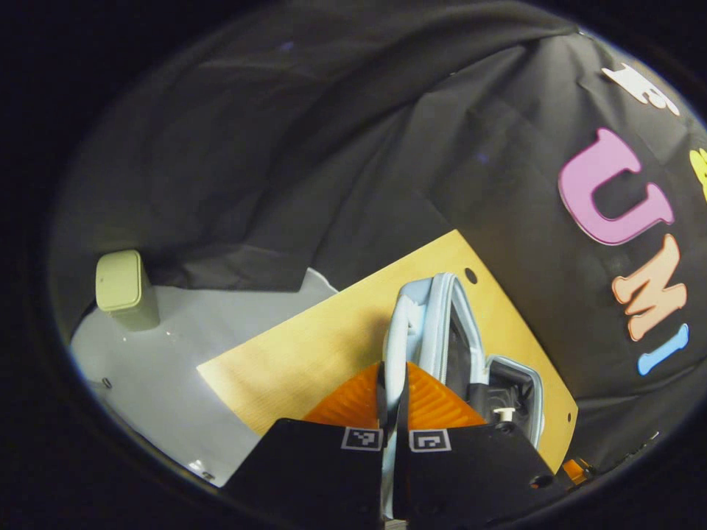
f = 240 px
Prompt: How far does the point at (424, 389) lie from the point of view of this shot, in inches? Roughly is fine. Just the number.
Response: 4

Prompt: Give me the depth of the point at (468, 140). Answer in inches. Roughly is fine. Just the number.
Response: 21

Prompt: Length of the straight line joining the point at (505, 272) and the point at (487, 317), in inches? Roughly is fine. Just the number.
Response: 8

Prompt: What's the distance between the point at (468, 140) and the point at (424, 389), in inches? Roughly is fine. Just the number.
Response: 28

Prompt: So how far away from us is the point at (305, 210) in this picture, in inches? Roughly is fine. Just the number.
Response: 29

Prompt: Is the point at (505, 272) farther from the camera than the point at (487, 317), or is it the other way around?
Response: point at (505, 272)

